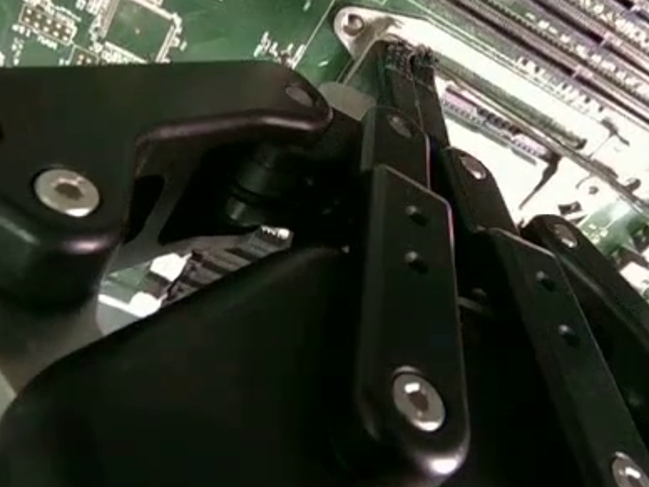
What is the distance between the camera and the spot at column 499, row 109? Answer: roughly 0.174 m
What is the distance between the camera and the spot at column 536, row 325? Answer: roughly 0.091 m
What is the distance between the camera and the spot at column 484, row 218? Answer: roughly 0.117 m
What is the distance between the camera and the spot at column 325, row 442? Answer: roughly 0.069 m
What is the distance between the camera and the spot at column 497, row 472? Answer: roughly 0.076 m
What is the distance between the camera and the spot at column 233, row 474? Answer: roughly 0.062 m
